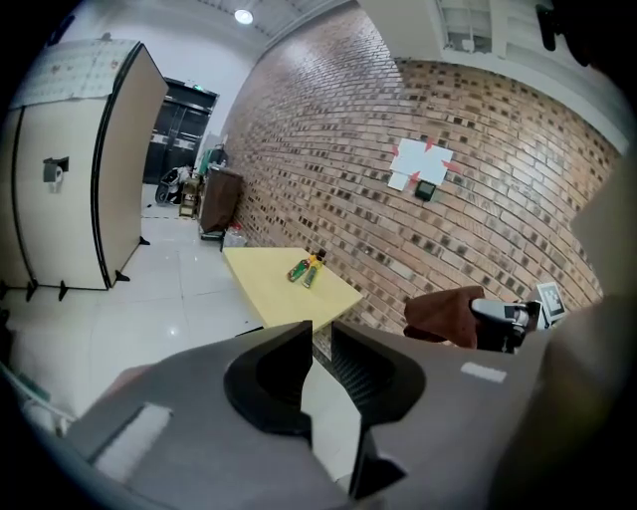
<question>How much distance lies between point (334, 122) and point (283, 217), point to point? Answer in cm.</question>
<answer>94.1</answer>
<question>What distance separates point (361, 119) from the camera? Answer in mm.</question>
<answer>850</answer>
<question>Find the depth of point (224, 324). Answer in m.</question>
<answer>1.047</answer>
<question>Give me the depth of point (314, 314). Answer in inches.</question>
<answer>22.9</answer>
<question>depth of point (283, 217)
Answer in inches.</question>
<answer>53.9</answer>
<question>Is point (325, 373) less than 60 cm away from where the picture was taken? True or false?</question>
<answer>False.</answer>
